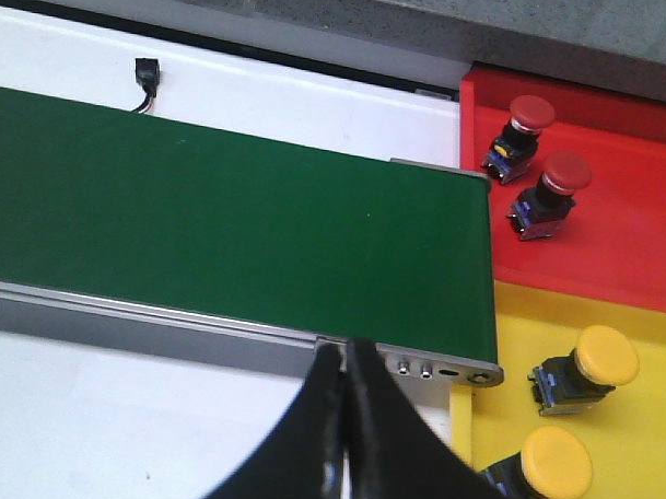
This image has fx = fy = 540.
What three-part shift, in the hand's frame, reaches the yellow tray at (x=639, y=434)? 20.0 centimetres right, 18.9 centimetres down and 20.8 centimetres forward from the fingertips.
Fingertips: closer than 25 centimetres to the red tray at (x=624, y=246)? True or false? False
Figure out whether the red button at (x=533, y=112) lies left or right of the hand. The red button at (x=533, y=112)? right.
How much space is there between your fingertips and the yellow button at (x=557, y=465)? 21.1 centimetres.
